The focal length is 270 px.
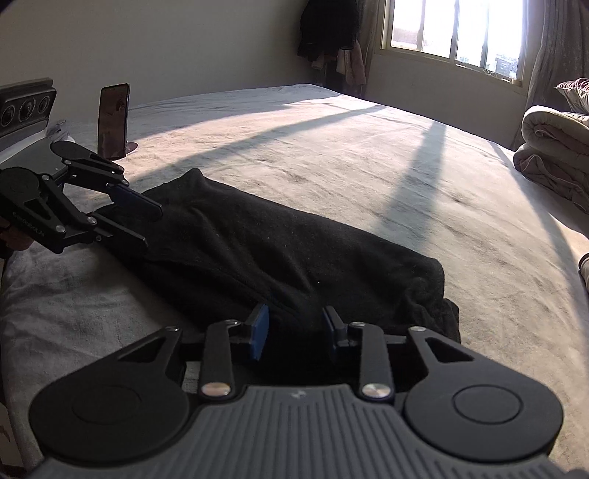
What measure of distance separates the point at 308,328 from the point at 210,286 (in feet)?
0.28

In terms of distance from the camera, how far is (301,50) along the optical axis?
2144mm

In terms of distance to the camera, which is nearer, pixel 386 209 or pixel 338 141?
pixel 386 209

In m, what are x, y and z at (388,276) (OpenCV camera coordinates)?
(0.072, 0.025, 0.203)

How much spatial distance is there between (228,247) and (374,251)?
0.13 metres

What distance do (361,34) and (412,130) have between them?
202.5cm

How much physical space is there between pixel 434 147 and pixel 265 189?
0.59 metres

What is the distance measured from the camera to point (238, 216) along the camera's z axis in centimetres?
26.3

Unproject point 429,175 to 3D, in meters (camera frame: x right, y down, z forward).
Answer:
(0.262, -0.136, 0.481)

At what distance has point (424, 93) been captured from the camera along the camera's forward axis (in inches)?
79.63

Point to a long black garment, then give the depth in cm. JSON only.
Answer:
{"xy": [276, 251], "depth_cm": 22.5}

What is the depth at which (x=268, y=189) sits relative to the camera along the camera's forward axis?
14.21 inches

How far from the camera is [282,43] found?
6.657 feet

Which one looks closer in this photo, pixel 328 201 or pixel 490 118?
pixel 328 201

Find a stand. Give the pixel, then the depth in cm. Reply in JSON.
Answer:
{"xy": [131, 147], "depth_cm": 50.4}

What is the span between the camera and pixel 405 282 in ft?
0.62

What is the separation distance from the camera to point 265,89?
144.1cm

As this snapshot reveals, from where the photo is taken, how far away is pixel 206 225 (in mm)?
253

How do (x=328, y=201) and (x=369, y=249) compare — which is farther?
(x=328, y=201)
